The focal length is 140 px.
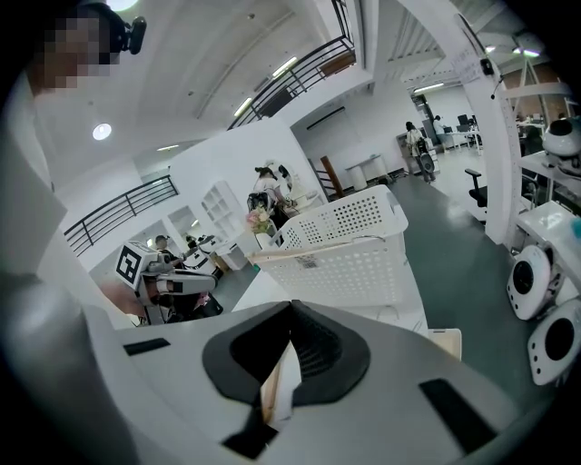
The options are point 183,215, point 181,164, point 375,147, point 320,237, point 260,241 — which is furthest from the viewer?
point 183,215

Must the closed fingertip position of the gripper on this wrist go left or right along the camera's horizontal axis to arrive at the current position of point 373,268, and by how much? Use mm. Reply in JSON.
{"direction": "right", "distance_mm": 150}

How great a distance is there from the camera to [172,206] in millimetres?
3325

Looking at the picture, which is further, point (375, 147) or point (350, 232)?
point (375, 147)

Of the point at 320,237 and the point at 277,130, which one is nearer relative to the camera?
the point at 320,237

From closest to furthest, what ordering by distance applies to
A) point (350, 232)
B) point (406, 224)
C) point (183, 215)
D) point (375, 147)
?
1. point (406, 224)
2. point (350, 232)
3. point (375, 147)
4. point (183, 215)

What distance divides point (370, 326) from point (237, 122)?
5102 millimetres

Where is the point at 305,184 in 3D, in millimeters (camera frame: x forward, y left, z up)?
(2037, -212, 759)

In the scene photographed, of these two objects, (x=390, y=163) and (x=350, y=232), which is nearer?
(x=350, y=232)

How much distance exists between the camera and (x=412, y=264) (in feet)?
3.38

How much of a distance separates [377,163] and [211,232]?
4922 millimetres

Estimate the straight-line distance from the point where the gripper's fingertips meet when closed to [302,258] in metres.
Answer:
0.16

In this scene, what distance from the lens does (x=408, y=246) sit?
1.23 metres

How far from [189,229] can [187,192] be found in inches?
46.22

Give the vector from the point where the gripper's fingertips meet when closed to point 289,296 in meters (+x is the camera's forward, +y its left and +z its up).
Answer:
(0.375, 0.002, -0.177)

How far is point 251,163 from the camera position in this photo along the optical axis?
216.3 cm

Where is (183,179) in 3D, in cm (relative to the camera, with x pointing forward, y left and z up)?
(299.6, 290.2, 147.7)

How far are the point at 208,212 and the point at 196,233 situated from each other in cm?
140.5

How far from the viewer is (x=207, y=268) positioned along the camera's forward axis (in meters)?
3.24

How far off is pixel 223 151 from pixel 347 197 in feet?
9.01

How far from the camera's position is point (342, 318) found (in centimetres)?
7.3

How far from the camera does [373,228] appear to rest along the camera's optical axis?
16.05 inches

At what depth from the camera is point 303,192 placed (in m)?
2.02

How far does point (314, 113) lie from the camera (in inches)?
123.92

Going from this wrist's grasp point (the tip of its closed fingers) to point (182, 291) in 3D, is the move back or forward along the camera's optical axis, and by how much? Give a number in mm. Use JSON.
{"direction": "forward", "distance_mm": 83}

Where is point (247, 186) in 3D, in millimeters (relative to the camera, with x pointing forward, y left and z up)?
(2435, 831, 892)

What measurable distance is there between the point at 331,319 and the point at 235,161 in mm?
2786
